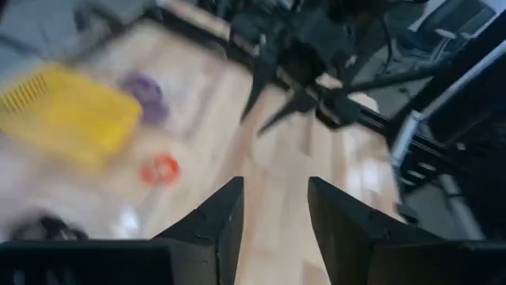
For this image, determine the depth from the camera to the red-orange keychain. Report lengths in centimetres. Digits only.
39.6

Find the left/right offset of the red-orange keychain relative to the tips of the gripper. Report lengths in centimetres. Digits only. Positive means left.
15.6

